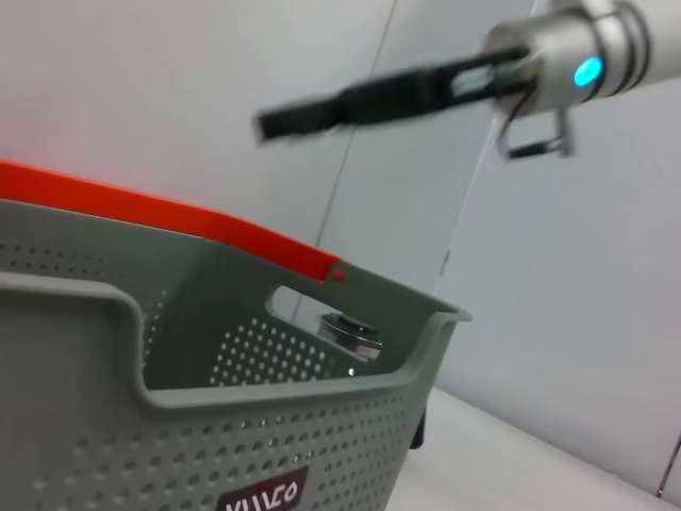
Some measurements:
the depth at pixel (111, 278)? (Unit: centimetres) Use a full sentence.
Measured from the camera, pixel (111, 278) is 48.5 centimetres away.

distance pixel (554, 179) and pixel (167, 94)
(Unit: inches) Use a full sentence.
The distance from pixel (554, 179) to pixel (167, 94) is 24.5 inches.

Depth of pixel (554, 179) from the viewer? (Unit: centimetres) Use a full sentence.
Measured from the camera, pixel (554, 179) is 93.7 centimetres away.

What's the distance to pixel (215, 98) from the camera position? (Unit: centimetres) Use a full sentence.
The range from the camera to pixel (215, 98) is 53.6 centimetres.

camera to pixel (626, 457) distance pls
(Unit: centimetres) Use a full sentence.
The distance from the camera to pixel (626, 457) is 86.0 centimetres.

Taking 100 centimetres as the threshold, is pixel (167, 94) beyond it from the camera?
no

